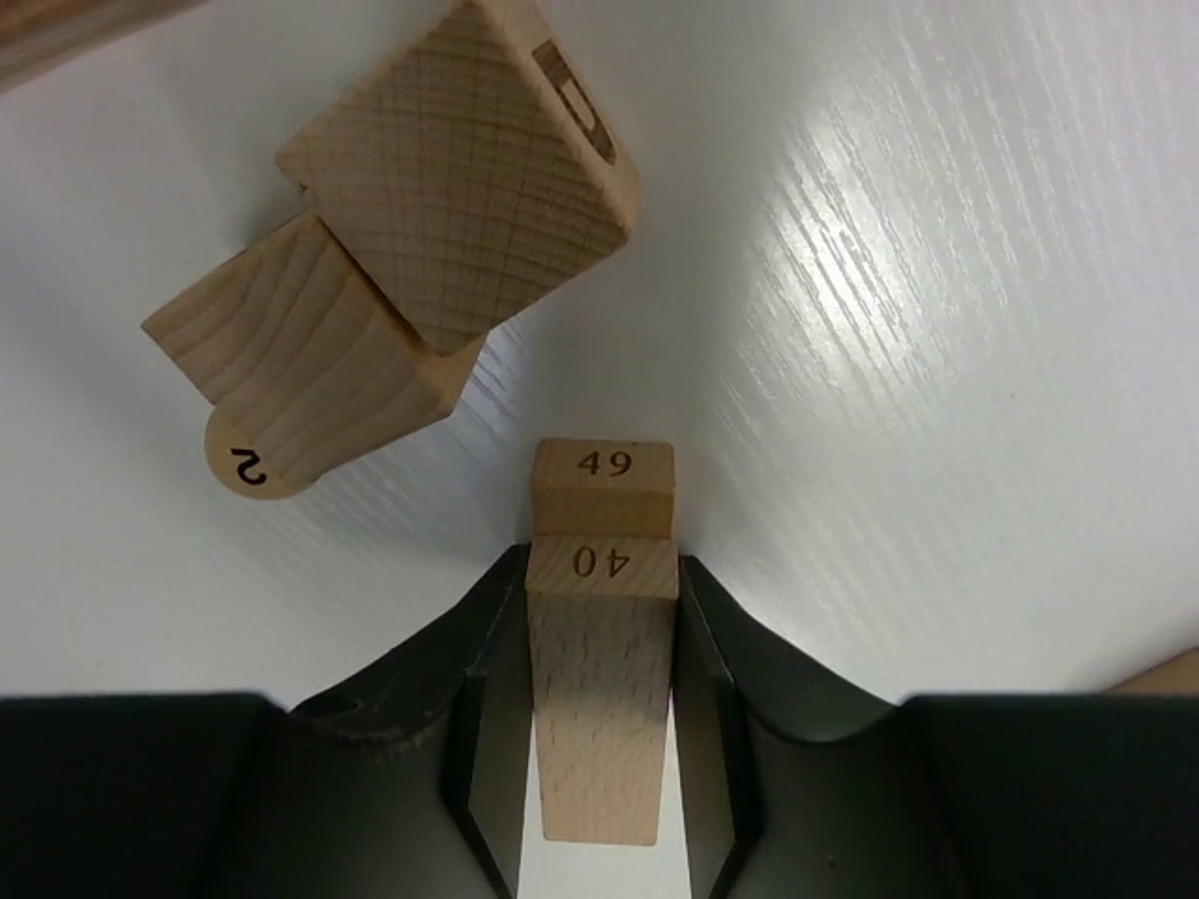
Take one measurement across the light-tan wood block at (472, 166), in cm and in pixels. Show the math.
Physical size: about 2.9 cm
Opposite edges: (387, 61), (565, 280)
Apparent size = sqrt((565 - 387)^2 + (280 - 61)^2) = 282 px
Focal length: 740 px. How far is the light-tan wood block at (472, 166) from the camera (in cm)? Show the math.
Distance = focal length * physical size / apparent size = 740 * 2.9 / 282 = 7.6 cm
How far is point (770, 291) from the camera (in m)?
0.116
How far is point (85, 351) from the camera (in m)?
0.127
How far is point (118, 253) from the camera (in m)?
0.117
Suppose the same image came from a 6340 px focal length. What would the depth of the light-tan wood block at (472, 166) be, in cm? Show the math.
Distance = focal length * physical size / apparent size = 6340 * 2.9 / 282 = 65.2 cm
